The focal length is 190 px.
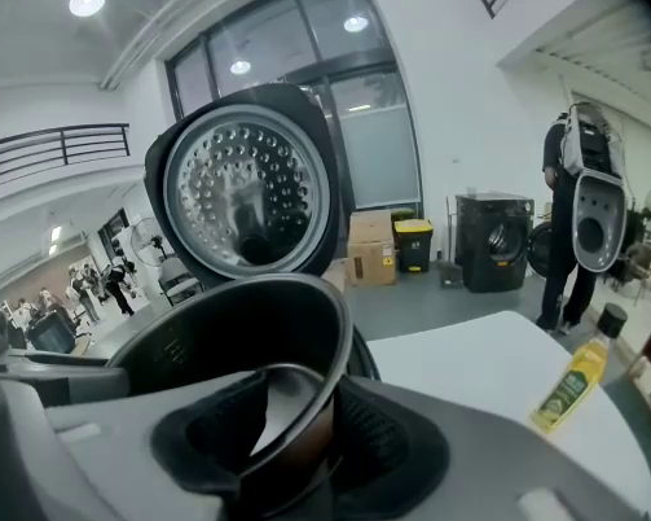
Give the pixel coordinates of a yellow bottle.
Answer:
(570, 388)

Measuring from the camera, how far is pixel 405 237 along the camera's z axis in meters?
2.062

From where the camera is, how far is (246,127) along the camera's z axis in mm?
191

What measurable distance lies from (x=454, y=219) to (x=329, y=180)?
208.3 cm

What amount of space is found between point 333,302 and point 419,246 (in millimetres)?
2196

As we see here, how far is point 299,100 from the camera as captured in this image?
17.1 cm

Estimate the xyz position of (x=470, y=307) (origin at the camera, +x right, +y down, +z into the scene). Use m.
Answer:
(1.271, 0.379, 1.495)

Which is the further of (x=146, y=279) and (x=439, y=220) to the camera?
(x=146, y=279)

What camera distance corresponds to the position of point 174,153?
0.192 metres

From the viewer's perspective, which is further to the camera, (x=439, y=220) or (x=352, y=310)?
(x=439, y=220)

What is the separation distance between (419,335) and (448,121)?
246.7cm

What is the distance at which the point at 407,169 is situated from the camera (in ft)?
7.747

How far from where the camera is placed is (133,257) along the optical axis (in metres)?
3.012

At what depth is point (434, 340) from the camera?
387 mm

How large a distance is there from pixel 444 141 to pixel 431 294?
5.455 ft

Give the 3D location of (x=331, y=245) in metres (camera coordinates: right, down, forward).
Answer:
(0.008, -0.018, 0.242)

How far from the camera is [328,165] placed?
0.673 ft
